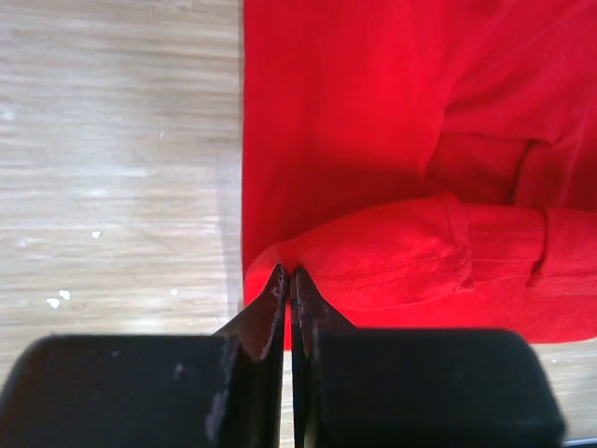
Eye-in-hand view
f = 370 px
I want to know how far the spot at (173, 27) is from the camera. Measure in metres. approx. 0.161 metres
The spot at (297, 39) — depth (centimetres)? approx. 16.9 centimetres
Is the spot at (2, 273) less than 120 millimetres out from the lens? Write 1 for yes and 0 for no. 0
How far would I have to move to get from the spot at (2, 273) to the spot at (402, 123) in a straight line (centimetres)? approx. 24.4 centimetres
